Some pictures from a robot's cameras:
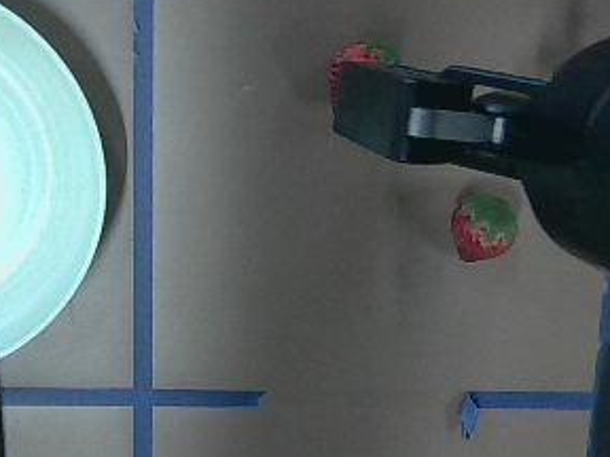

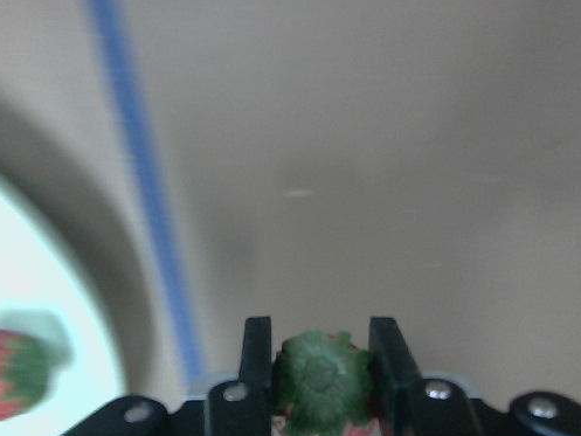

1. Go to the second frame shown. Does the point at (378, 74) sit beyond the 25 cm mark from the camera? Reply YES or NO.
NO
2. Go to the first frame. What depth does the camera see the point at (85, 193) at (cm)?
47.5 cm
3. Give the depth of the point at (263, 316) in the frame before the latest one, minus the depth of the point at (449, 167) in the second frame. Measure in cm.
34.2 cm
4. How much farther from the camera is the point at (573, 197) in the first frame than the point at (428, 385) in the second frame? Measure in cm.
16.6 cm
